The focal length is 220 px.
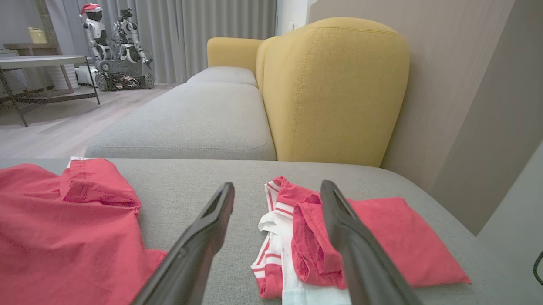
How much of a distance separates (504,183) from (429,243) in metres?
0.47

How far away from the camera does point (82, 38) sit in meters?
3.17

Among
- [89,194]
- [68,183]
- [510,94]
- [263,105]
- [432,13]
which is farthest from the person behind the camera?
[263,105]

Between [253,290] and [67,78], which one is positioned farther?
[67,78]

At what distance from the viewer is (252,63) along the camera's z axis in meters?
2.73

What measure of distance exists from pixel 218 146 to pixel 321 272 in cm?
49.4

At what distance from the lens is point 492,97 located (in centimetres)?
40.4

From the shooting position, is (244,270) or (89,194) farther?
(89,194)

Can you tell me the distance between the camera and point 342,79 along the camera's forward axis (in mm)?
521

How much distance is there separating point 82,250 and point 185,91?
3.472ft

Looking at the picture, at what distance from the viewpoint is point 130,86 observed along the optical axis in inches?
116.61

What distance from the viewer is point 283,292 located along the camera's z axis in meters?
0.20

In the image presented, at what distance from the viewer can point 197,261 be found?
0.07 meters

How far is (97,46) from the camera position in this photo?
9.800ft

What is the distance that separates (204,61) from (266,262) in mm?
3807

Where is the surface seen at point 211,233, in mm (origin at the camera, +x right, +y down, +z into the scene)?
(-23, 31, 79)

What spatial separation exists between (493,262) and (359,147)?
37.8cm

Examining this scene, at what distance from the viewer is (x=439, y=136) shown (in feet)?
1.58

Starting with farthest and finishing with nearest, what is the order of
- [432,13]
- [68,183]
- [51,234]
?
[432,13] → [68,183] → [51,234]

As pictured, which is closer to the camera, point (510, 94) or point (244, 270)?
point (244, 270)

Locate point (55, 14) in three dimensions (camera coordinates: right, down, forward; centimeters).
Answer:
(-276.0, -177.0, 273.7)

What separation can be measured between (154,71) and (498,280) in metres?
4.05

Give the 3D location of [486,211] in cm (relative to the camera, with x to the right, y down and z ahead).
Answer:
(58.5, 15.8, 54.3)
